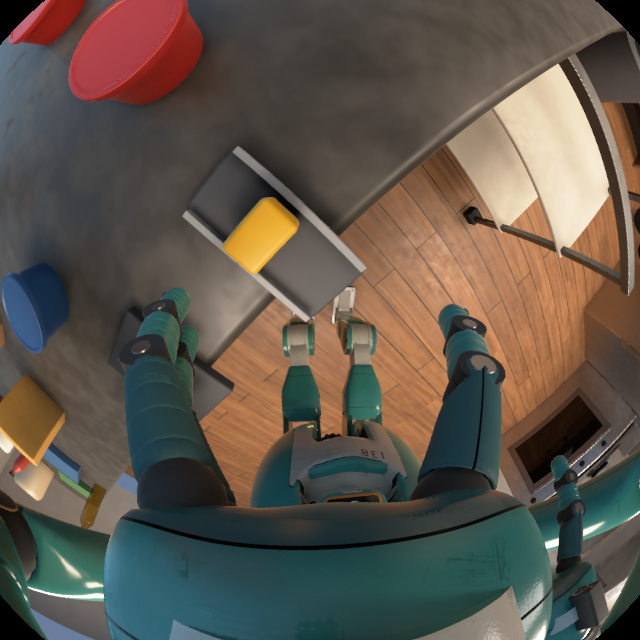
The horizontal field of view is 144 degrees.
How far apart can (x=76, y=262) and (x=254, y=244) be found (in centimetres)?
23.0

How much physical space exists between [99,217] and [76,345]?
19.4 cm

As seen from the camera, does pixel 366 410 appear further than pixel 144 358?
Yes

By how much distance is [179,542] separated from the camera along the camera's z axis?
21mm

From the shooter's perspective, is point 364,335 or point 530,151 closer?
point 530,151

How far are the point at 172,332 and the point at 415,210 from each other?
1.170m

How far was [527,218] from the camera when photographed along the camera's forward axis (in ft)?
3.319

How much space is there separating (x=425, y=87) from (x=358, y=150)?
8.6 centimetres

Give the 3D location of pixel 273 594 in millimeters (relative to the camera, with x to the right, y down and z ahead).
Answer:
(-5, 30, 16)

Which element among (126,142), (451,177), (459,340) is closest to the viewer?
(459,340)

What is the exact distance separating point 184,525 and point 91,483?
1158 mm

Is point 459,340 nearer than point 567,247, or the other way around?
point 459,340

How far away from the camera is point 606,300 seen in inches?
44.16

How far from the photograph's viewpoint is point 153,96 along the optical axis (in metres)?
0.113

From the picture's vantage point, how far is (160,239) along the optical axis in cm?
18.4

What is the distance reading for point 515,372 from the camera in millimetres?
1572

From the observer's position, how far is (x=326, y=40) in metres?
0.110

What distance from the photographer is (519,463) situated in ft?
5.456

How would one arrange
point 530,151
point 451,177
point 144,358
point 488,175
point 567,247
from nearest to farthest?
point 144,358, point 530,151, point 567,247, point 488,175, point 451,177

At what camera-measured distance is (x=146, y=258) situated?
191 mm

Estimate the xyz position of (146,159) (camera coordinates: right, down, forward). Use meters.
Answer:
(-0.146, -0.135, 0.148)

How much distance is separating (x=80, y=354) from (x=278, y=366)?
1199 millimetres

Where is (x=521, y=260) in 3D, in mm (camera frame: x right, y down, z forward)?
(1180, -349, 1135)
